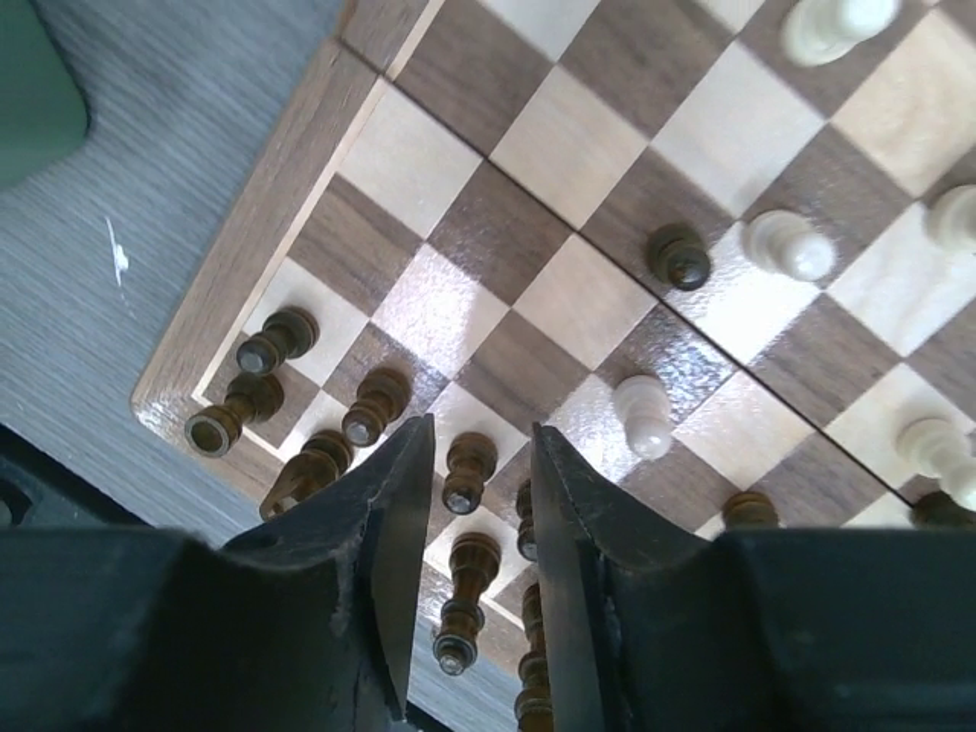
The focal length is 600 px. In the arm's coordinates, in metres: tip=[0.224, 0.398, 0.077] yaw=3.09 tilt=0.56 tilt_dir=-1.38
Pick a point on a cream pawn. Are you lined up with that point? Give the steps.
Cream pawn: pixel (644, 412)
Spot straight below the gripper: (497, 389)
Error right in the image ~ 0.041 m
Error up in the image ~ 0.003 m
Image right, in the arm's axes = (cos(yaw), sin(yaw)) = (cos(3.09), sin(3.09)) = (-0.999, 0.052)
Image up, in the arm's axes = (-sin(yaw), cos(yaw)) = (-0.052, -0.999)
Move = error right * image right + error up * image up = 0.041 * (-0.999, 0.052) + 0.003 * (-0.052, -0.999) = (-0.041, -0.001) m
Target = tip + move = (0.224, 0.398) + (-0.041, -0.001) = (0.183, 0.397) m
Distance to move = sqrt((-0.041)**2 + (-0.001)**2) = 0.041 m
Lined up (within 0.02 m)? 0.041 >= 0.02, so no
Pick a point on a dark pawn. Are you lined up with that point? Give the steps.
Dark pawn: pixel (465, 465)
Spot straight below the gripper: (497, 389)
Error right in the image ~ -0.008 m
Error up in the image ~ -0.020 m
Image right, in the arm's axes = (cos(yaw), sin(yaw)) = (cos(3.09), sin(3.09)) = (-0.999, 0.052)
Image up, in the arm's axes = (-sin(yaw), cos(yaw)) = (-0.052, -0.999)
Move = error right * image right + error up * image up = -0.008 * (-0.999, 0.052) + (-0.020) * (-0.052, -0.999) = (0.009, 0.020) m
Target = tip + move = (0.224, 0.398) + (0.009, 0.020) = (0.233, 0.418) m
Distance to move = sqrt(0.009**2 + 0.020**2) = 0.022 m
Lined up (within 0.02 m)? 0.022 >= 0.02, so no
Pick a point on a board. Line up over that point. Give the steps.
Board: pixel (260, 260)
Spot straight below the gripper: (497, 389)
Error right in the image ~ -0.071 m
Error up in the image ~ 0.037 m
Image right, in the arm's axes = (cos(yaw), sin(yaw)) = (cos(3.09), sin(3.09)) = (-0.999, 0.052)
Image up, in the arm's axes = (-sin(yaw), cos(yaw)) = (-0.052, -0.999)
Move = error right * image right + error up * image up = -0.071 * (-0.999, 0.052) + 0.037 * (-0.052, -0.999) = (0.069, -0.041) m
Target = tip + move = (0.224, 0.398) + (0.069, -0.041) = (0.293, 0.357) m
Distance to move = sqrt(0.069**2 + (-0.041)**2) = 0.080 m
Lined up before moving (within 0.02 m)? 0.080 >= 0.02, so no
